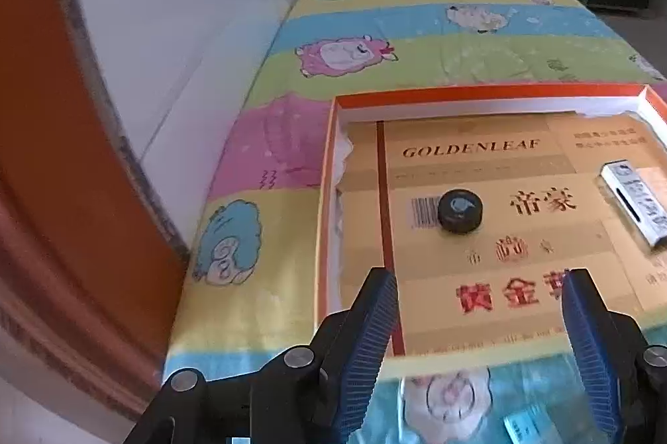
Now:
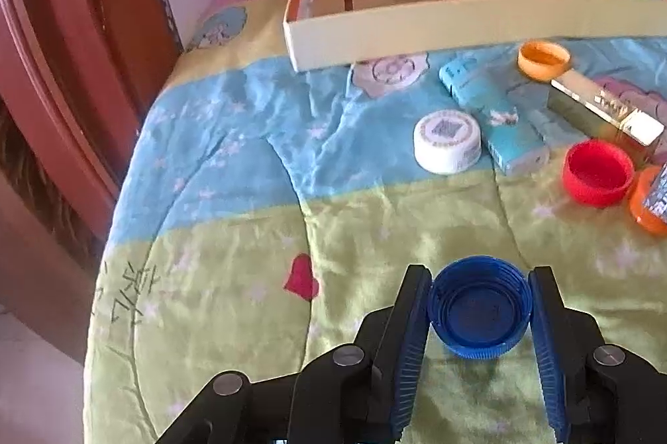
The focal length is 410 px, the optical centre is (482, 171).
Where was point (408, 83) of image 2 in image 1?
[469, 428]
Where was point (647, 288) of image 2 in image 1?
out of view
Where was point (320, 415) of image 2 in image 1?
on the gripper
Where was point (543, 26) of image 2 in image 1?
hidden
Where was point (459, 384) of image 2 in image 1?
out of view
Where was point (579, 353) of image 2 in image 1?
on the gripper
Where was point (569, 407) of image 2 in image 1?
on the gripper
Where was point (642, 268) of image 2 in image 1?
out of view
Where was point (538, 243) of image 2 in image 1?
out of view
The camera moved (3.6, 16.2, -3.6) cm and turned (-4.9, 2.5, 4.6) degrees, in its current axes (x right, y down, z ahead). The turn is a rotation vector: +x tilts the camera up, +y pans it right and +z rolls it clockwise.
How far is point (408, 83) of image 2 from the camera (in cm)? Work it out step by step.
Match in image 1: (469, 428)
Lens distortion: too large to triangulate
Depth ≈ 22.1 cm
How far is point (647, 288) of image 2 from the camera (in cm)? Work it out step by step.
Match in image 1: out of view, so can't triangulate
Depth ≈ 14.2 cm
